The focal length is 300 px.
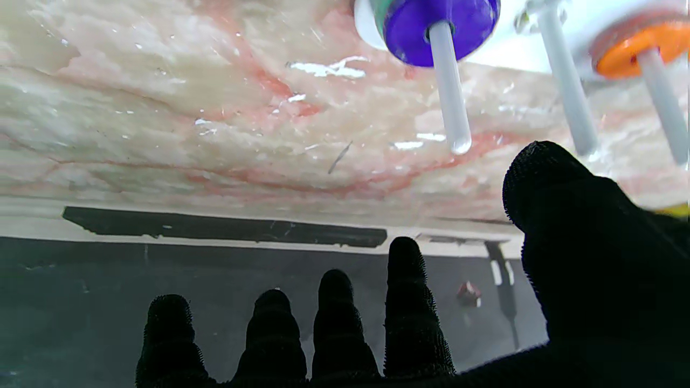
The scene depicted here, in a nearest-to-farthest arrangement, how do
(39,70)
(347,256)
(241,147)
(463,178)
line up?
(39,70) < (241,147) < (463,178) < (347,256)

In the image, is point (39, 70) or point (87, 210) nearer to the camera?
point (39, 70)

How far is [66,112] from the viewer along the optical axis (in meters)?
0.261

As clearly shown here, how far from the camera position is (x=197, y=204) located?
1.774 ft

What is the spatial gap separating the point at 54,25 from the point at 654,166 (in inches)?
27.71

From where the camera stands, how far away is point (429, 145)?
0.348 metres

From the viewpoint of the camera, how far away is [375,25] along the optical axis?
0.589ft

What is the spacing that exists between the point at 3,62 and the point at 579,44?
39.5cm

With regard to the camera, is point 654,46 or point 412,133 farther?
point 412,133

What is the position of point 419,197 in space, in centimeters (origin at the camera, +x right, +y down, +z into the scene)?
(14.8, 0.0, 55.3)

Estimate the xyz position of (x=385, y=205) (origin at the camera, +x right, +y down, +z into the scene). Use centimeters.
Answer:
(8.9, 1.5, 59.5)

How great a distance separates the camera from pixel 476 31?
0.501ft

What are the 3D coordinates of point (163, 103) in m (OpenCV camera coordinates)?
(-0.154, -0.081, 0.254)

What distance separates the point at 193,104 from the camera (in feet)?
0.842

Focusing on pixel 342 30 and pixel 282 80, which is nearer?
pixel 342 30

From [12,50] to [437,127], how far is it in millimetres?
343

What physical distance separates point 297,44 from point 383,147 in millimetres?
178

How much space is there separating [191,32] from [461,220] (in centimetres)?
70.6

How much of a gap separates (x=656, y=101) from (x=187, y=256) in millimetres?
589

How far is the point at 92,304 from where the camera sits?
42.5 centimetres

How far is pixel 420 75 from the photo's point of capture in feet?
0.755

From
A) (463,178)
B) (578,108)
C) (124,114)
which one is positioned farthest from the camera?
(463,178)

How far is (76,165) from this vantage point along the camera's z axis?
371 mm
